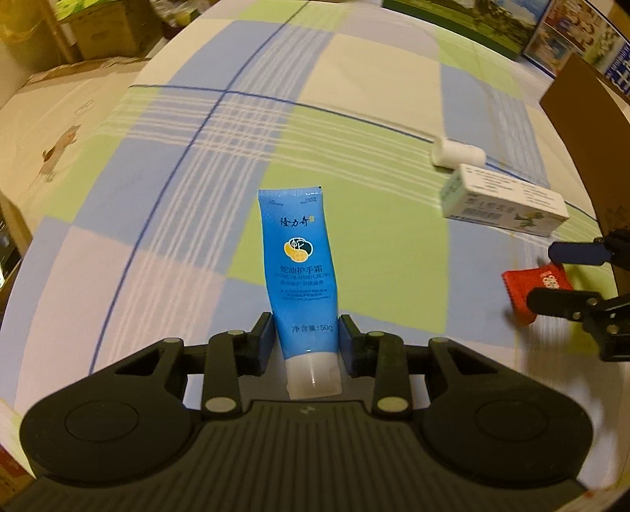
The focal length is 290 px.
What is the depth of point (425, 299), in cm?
18.3
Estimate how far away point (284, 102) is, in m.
0.244
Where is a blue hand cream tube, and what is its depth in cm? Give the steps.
Pixel: (298, 260)
Edge pixels: (269, 296), (336, 287)
Apparent size = sqrt((336 - 269)^2 + (296 - 287)^2) = 68 px
Physical size: about 3.6 cm
Depth = focal length * physical size / apparent size = 290 * 3.6 / 68 = 15.4 cm
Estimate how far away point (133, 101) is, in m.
0.238
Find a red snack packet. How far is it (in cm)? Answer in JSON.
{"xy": [550, 276], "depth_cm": 17.1}
